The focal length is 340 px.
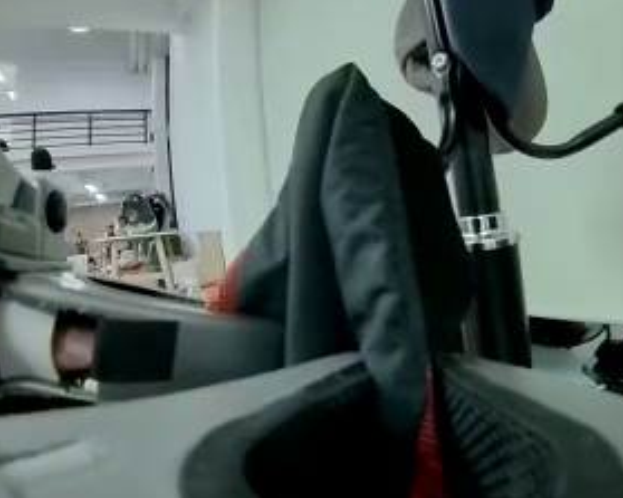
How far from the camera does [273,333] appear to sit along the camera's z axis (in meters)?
0.13

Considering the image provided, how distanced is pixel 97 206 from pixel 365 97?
782.6cm

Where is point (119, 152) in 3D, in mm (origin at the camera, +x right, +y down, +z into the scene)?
(-4113, -1844, 6852)

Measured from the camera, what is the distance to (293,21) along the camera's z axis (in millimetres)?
1194

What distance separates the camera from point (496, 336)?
0.682ft

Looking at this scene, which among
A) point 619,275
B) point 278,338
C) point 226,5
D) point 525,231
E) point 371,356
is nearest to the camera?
point 371,356

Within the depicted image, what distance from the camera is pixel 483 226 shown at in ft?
0.67

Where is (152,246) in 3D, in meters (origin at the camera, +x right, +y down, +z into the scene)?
(-1.357, 0.007, 2.938)

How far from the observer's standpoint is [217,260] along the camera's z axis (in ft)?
6.72

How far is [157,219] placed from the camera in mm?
3091

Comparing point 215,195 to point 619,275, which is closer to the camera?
point 619,275

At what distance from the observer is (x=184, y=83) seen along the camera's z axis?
8.441 ft

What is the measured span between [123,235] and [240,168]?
1825 millimetres

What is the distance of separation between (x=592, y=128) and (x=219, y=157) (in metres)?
1.57

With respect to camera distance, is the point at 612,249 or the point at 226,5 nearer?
the point at 612,249

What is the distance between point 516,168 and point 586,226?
0.534 feet

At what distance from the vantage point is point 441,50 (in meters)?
0.18

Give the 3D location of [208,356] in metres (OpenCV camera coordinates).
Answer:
(-0.032, 0.033, 0.107)

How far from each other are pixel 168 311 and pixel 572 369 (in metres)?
1.06

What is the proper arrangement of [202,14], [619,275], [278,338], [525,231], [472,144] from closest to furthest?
[278,338]
[472,144]
[619,275]
[525,231]
[202,14]

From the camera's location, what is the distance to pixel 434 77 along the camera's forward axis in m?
0.20

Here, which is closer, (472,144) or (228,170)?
(472,144)

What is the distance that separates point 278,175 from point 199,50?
1191mm
